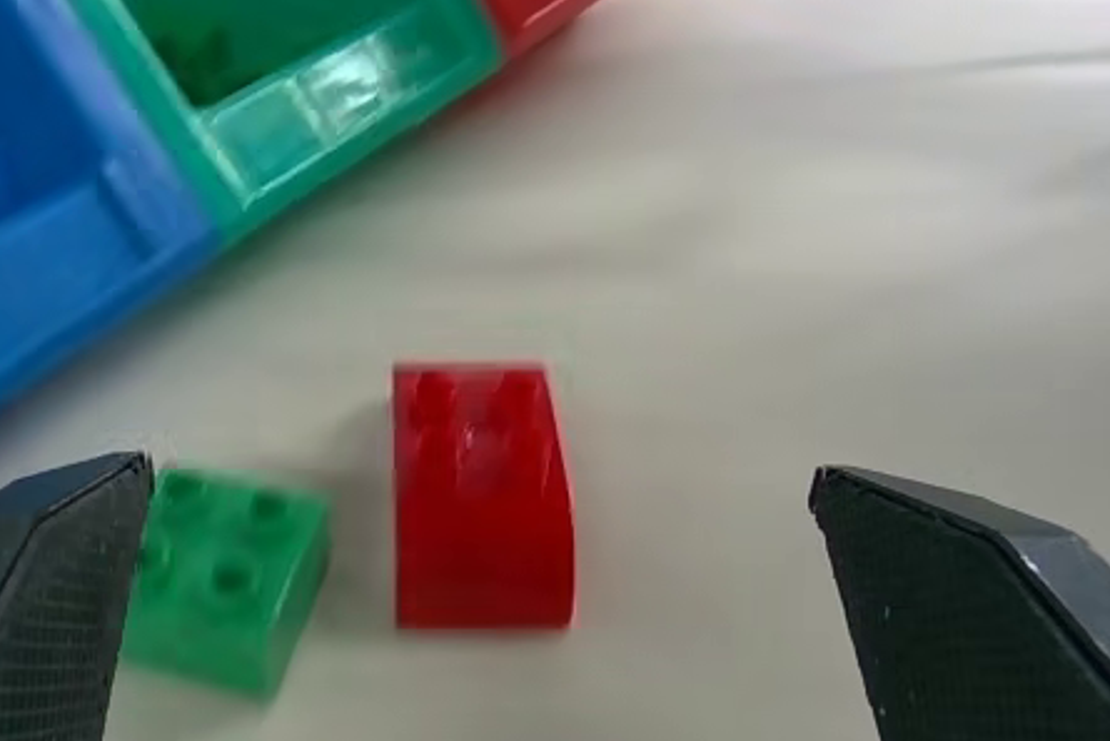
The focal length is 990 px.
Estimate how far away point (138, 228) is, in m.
0.193
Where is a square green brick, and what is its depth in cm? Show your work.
Pixel: (230, 552)
Edges: (203, 680), (250, 484)
Span in the image = sqrt((250 - 203)^2 + (680 - 484)^2) = 202 px
True span: about 3.3 cm
Depth = focal length * true span / span in the image = 990 * 3.3 / 202 = 16.2 cm
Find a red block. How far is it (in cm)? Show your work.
Pixel: (485, 560)
Edges: (397, 498), (569, 494)
Span in the image = sqrt((569 - 397)^2 + (498 - 494)^2) = 172 px
True span: about 3.0 cm
Depth = focal length * true span / span in the image = 990 * 3.0 / 172 = 17.3 cm
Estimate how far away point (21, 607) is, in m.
0.069
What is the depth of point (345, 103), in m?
0.239
